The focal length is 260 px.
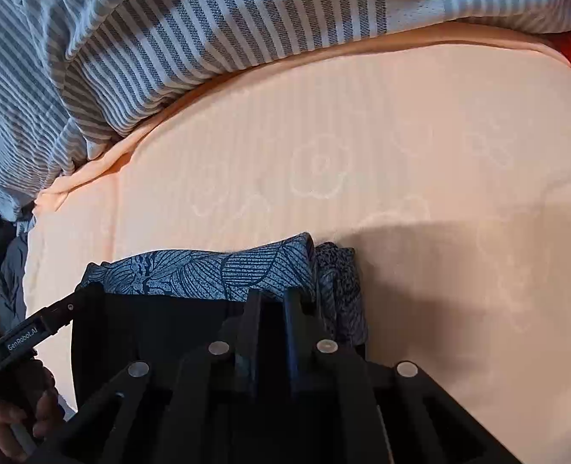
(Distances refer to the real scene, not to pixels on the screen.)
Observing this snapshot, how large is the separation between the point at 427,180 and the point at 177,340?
0.182 meters

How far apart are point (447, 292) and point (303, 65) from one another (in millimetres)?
221

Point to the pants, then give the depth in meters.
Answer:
(160, 332), 0.134 meters

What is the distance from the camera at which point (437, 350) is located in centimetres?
12.8

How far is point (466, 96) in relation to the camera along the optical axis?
0.484ft

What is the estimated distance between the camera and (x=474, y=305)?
12.5cm

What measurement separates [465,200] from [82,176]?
508mm

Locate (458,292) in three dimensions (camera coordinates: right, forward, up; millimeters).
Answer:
(105, 131, -37)

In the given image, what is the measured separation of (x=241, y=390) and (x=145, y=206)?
25.8cm

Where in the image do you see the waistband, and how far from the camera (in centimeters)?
[211, 273], 13.5 centimeters

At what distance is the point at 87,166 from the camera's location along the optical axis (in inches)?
13.00

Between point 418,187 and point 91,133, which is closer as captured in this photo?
point 418,187

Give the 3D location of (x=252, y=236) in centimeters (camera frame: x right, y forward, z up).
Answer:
(-2.5, 19.6, -0.3)

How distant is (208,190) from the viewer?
0.740ft

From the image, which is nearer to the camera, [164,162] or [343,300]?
[343,300]

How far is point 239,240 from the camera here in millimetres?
200

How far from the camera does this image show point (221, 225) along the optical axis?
0.211 m

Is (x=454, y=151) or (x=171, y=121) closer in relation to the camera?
(x=454, y=151)

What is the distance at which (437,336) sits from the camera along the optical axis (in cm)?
13.1
